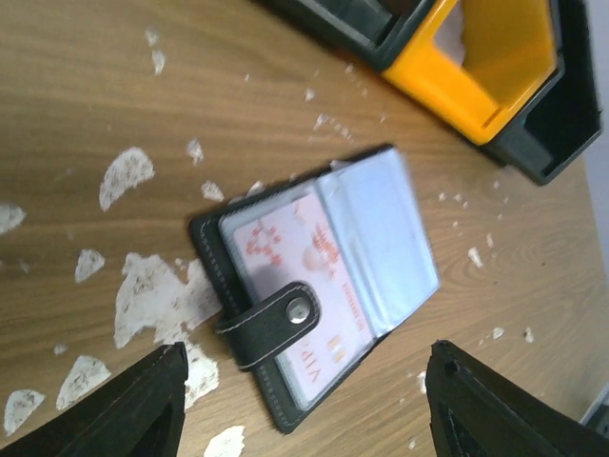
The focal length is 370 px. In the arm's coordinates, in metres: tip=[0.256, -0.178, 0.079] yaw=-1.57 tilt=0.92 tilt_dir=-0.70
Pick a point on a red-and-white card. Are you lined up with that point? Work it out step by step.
Red-and-white card: pixel (285, 248)
Going straight down, the gripper lands at: (191, 347)
Error right in the picture ≈ 0.039 m
Error up in the picture ≈ 0.043 m
Picture right, in the arm's axes = (cos(yaw), sin(yaw)) = (cos(-1.57), sin(-1.57)) = (0.001, -1.000)
Picture up, in the arm's axes = (-sin(yaw), cos(yaw)) = (1.000, 0.001)
Move = error right × picture right + error up × picture up = 0.039 × (0.001, -1.000) + 0.043 × (1.000, 0.001) = (0.043, -0.039) m
Target = tip + move = (0.256, -0.178) + (0.043, -0.039) = (0.299, -0.217) m
Length of the move = √(0.043² + (-0.039)²) = 0.058 m
Lined up (within 0.02 m)? 0.058 ≥ 0.02, so no
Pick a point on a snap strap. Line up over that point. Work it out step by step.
Snap strap: pixel (285, 319)
Going straight down, the gripper lands at: (191, 347)
Error right in the picture ≈ 0.027 m
Error up in the picture ≈ 0.011 m
Picture right, in the arm's axes = (cos(yaw), sin(yaw)) = (cos(-1.57), sin(-1.57)) = (0.001, -1.000)
Picture up, in the arm's axes = (-sin(yaw), cos(yaw)) = (1.000, 0.001)
Move = error right × picture right + error up × picture up = 0.027 × (0.001, -1.000) + 0.011 × (1.000, 0.001) = (0.011, -0.027) m
Target = tip + move = (0.256, -0.178) + (0.011, -0.027) = (0.267, -0.205) m
Length of the move = √(0.011² + (-0.027)²) = 0.029 m
Lined up before the move (within 0.02 m)? 0.029 ≥ 0.02, so no
